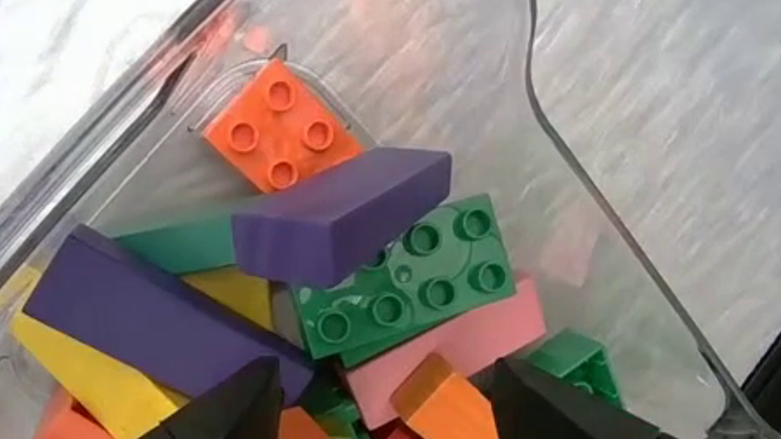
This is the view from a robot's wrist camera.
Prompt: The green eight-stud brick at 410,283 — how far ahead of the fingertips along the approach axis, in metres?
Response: About 0.058 m

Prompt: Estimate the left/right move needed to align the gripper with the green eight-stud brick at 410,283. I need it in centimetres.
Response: Right 1.6 cm

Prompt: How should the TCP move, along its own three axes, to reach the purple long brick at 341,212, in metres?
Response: Left 0.006 m / up 0.031 m / forward 0.017 m

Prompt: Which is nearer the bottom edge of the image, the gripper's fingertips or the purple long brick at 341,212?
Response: The gripper's fingertips

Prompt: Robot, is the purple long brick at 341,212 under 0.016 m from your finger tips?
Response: No

